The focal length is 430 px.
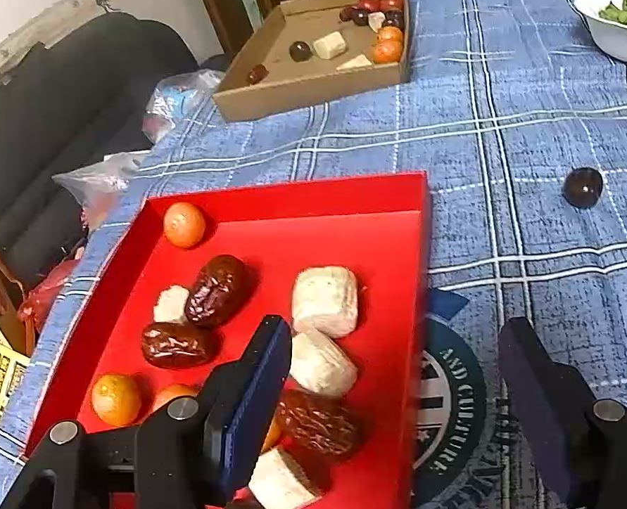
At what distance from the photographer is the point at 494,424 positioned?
0.583 ft

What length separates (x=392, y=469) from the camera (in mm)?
181

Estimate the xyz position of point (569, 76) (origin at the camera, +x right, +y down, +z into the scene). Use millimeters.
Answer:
(230, -161, 320)

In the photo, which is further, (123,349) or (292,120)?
(292,120)

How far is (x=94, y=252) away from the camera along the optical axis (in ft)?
1.184

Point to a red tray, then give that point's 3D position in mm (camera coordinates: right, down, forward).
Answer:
[388,211], at (50, -28, 286)

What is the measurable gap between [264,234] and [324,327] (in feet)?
0.362

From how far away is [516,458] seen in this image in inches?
6.42

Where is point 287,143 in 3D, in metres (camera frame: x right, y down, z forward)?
(-0.025, -0.100, 0.386)

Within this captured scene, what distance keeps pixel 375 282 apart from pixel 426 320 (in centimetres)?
4.2

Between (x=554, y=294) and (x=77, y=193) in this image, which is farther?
(x=77, y=193)

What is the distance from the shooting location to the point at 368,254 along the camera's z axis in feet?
0.890

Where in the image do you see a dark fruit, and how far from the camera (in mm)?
[581, 188], 226 mm

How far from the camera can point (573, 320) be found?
19.4 cm

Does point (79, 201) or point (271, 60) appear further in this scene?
point (79, 201)

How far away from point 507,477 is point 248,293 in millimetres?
189

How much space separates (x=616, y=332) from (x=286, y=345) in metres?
0.173

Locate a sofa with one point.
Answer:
[15, 147]

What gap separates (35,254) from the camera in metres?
0.882

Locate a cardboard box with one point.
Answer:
(289, 91)

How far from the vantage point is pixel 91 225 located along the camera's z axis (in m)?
0.899
